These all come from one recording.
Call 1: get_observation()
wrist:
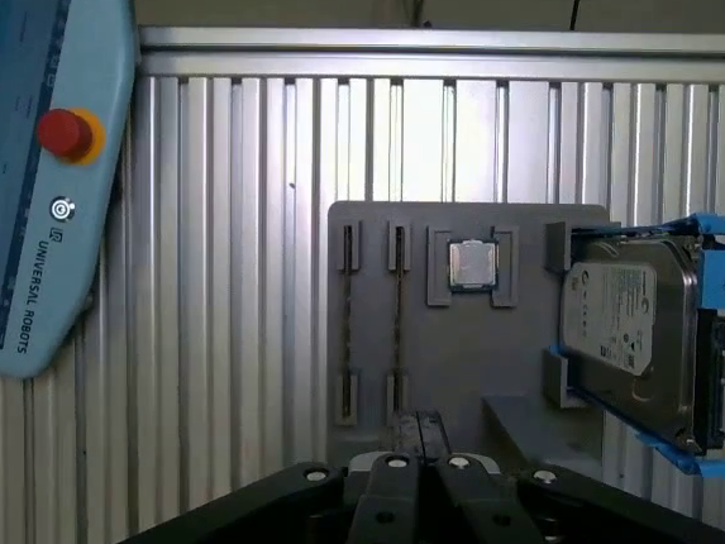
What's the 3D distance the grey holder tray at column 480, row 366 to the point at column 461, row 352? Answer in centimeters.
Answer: 1.8 cm
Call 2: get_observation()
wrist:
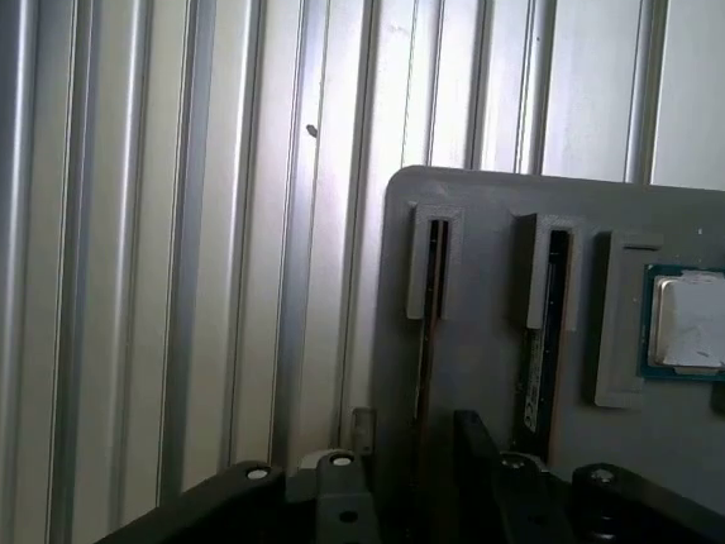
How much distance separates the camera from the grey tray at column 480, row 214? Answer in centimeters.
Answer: 16.5 cm
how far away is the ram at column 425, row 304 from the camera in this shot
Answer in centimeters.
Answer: 16.3 cm
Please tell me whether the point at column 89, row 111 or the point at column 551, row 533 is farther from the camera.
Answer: The point at column 89, row 111
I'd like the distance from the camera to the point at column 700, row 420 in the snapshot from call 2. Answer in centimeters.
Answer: 16.7 cm
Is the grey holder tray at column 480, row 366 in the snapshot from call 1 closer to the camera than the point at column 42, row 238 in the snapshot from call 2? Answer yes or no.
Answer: No
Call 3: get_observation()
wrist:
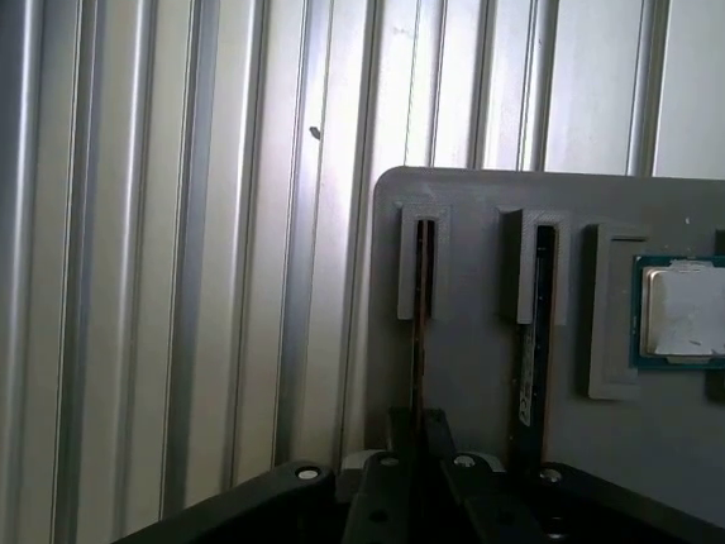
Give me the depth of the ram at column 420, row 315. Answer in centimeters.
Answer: 17.0 cm
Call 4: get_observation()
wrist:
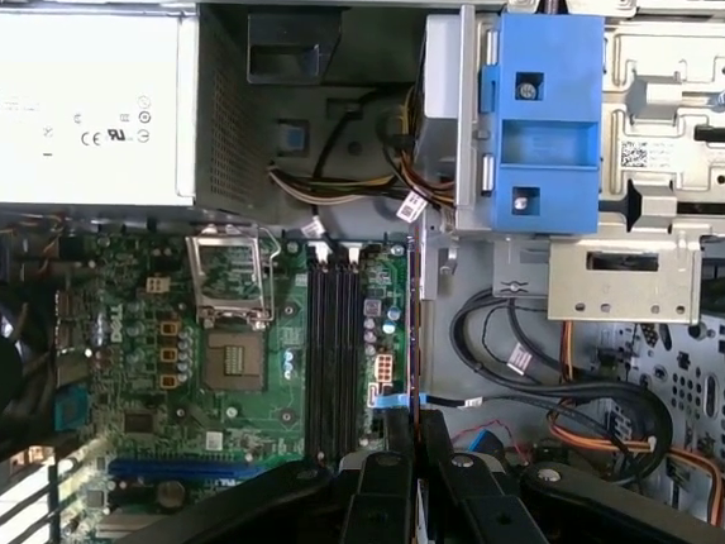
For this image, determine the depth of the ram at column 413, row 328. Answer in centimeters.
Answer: 34.6 cm
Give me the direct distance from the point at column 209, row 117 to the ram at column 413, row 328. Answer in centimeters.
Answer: 19.5 cm
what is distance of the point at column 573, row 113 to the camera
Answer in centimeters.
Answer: 18.4 cm
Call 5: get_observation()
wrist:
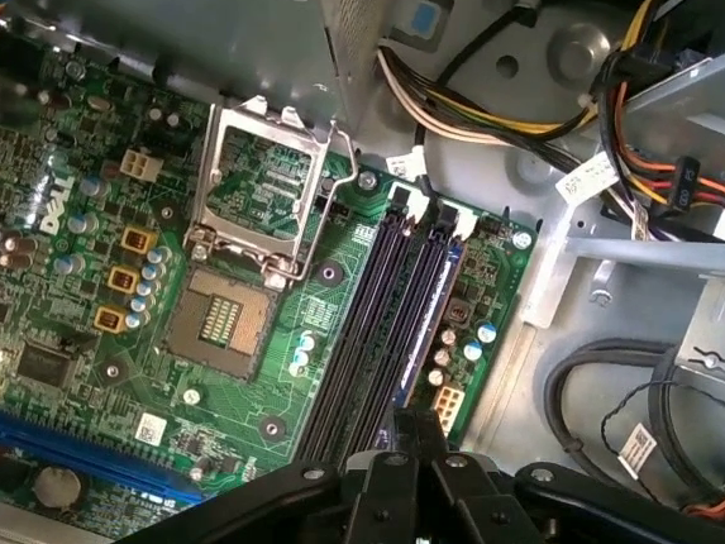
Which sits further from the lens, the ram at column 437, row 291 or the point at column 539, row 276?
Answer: The point at column 539, row 276
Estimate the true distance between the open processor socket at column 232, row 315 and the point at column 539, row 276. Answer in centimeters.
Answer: 14.0 cm
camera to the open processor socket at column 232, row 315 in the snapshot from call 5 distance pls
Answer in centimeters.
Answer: 22.2 cm
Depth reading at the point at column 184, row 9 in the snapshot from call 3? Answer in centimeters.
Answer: 17.5 cm
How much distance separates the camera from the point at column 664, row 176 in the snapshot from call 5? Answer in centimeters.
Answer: 19.4 cm
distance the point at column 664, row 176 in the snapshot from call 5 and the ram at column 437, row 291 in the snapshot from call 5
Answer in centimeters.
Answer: 10.2 cm
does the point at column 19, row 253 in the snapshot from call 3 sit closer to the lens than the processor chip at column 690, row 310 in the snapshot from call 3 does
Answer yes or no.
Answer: No
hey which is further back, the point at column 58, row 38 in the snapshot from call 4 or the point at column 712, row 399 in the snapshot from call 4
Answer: The point at column 712, row 399 in the snapshot from call 4
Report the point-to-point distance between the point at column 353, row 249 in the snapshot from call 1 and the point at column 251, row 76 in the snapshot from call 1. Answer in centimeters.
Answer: 15.2 cm
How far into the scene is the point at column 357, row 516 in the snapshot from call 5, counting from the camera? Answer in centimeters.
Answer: 8.8 cm
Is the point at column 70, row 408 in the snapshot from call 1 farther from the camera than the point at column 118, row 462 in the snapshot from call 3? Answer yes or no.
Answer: Yes
